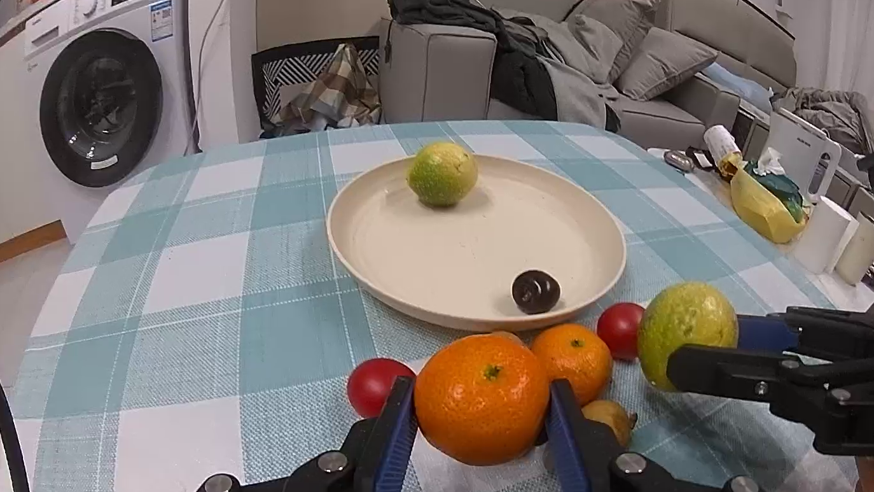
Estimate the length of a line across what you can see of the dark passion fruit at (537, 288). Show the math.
Actual span ≈ 2.5 cm
Opposite edges: (518, 308), (550, 276)
Apparent span = √((550 - 518)² + (308 - 276)²) = 45 px
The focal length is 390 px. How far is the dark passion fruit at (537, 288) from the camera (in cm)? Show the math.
Depth = focal length · actual span / apparent span = 390 · 2.5 / 45 = 21.7 cm
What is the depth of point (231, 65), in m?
0.81
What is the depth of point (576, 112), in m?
1.02
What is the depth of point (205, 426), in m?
0.14
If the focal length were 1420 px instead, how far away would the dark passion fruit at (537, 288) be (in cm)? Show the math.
Depth = focal length · actual span / apparent span = 1420 · 2.5 / 45 = 78.9 cm
